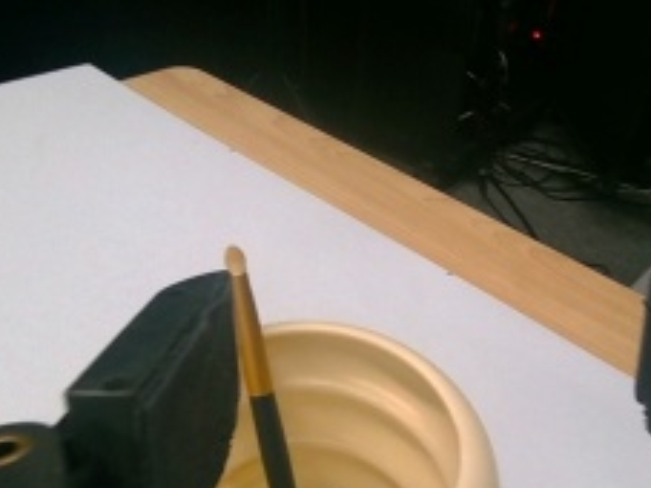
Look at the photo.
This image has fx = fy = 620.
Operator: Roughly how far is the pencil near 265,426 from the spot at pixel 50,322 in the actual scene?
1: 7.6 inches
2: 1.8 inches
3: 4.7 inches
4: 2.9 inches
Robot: 1
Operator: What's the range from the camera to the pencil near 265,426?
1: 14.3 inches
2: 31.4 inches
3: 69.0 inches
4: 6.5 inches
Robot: 4
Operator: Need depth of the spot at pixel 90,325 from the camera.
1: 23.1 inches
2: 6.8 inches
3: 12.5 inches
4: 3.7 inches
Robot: 3
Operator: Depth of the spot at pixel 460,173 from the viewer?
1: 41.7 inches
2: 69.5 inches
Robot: 2
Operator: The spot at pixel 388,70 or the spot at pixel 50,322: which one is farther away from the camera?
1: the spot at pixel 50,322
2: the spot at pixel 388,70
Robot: 2
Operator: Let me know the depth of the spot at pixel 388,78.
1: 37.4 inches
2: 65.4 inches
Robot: 2
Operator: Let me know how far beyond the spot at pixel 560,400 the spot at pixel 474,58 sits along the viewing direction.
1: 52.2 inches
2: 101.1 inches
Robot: 1
